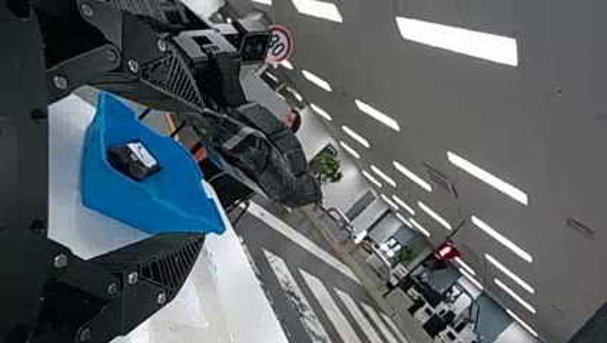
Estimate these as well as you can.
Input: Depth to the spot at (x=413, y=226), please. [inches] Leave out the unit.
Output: 304.6
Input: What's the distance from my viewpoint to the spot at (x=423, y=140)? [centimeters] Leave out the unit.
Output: 511.6
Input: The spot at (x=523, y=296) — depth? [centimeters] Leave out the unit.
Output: 732.2
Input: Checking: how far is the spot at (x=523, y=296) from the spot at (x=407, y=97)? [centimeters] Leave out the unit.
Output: 622.6
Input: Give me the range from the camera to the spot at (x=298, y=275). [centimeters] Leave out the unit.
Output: 372.1
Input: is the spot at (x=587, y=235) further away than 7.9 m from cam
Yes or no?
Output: No
